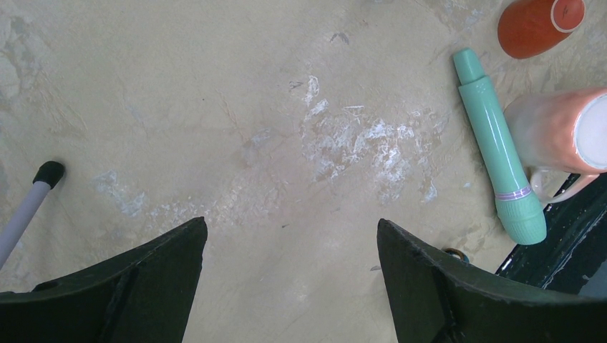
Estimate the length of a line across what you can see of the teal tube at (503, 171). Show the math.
True size ≈ 23.2 cm
Edges: (456, 53), (533, 243)
Apparent size = √((533 - 456)² + (243 - 53)²) = 205 px
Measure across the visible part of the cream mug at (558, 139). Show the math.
True size ≈ 11.6 cm
Edges: (554, 93), (565, 199)
Apparent size = √((565 - 554)² + (199 - 93)²) = 107 px
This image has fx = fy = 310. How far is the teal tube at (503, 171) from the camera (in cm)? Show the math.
Distance from the camera = focal length × true size / apparent size = 310 × 23.2 / 205 = 35.1 cm
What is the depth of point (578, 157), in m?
0.28
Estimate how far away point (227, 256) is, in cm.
35.4
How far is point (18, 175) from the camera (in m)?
0.32
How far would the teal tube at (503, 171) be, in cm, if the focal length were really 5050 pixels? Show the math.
Distance from the camera = focal length × true size / apparent size = 5050 × 23.2 / 205 = 571.5 cm
